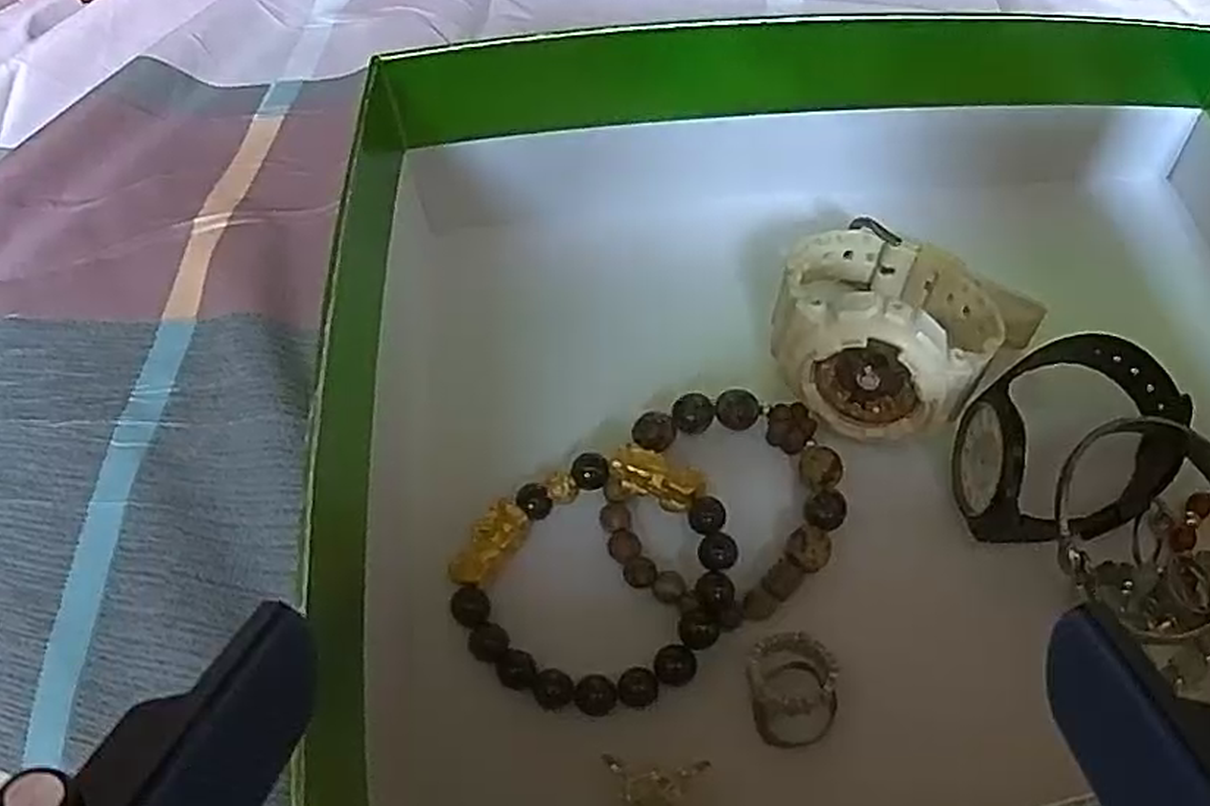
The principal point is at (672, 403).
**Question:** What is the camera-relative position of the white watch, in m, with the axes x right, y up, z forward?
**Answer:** (0.046, 0.006, 0.214)

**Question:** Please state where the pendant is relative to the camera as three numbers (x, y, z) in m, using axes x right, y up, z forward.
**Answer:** (-0.005, -0.099, 0.187)

